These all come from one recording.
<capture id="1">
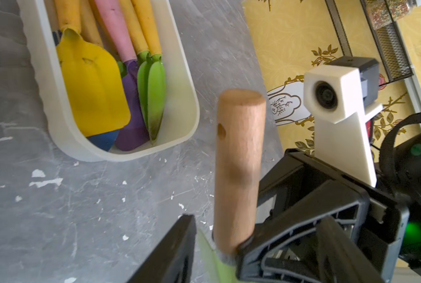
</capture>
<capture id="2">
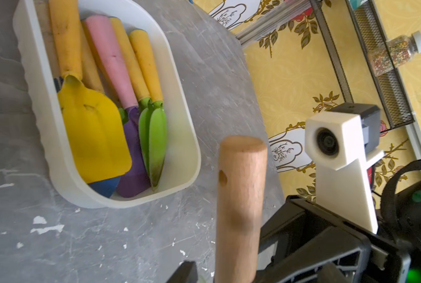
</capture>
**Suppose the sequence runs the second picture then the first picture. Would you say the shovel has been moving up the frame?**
yes

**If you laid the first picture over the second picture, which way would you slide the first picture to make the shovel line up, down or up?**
down

